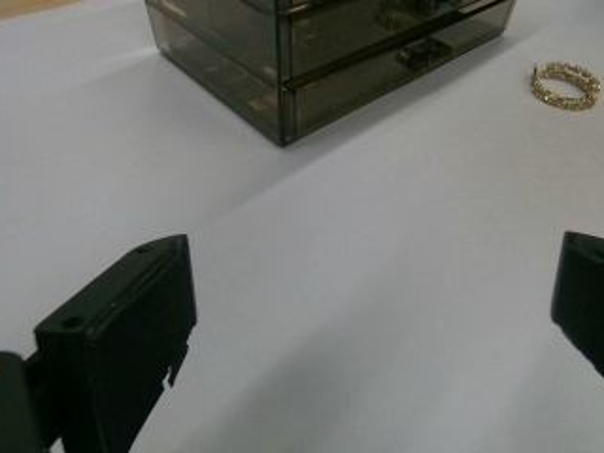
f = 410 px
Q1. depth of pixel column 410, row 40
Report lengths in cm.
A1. around 24.2 centimetres

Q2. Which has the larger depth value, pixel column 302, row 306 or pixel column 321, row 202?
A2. pixel column 321, row 202

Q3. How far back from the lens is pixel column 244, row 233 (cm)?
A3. around 18.7 centimetres

